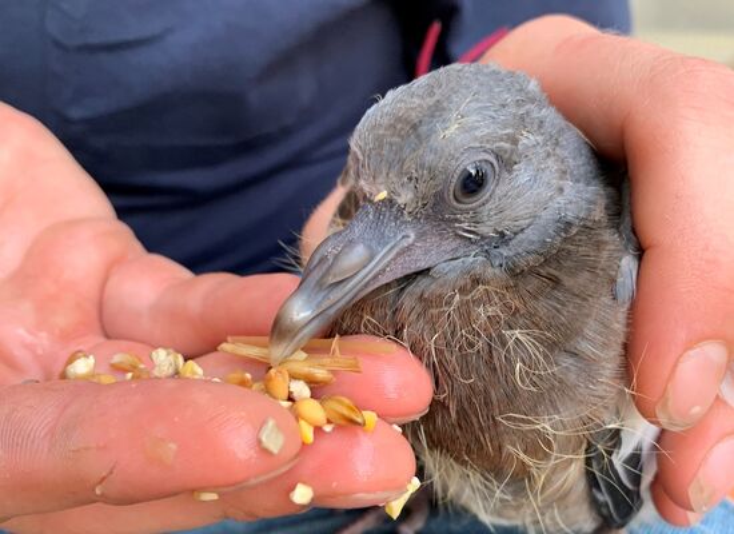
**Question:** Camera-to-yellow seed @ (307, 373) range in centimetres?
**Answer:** 25.9

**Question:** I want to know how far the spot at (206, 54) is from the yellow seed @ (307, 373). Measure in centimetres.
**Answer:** 13.7

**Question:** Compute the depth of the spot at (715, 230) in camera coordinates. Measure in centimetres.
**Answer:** 27.6

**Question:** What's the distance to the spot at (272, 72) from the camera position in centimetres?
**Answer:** 38.1

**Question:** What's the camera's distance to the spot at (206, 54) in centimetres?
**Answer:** 36.4

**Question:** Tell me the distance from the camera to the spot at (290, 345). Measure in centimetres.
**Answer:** 25.8

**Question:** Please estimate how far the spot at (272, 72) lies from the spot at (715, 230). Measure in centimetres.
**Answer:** 15.5

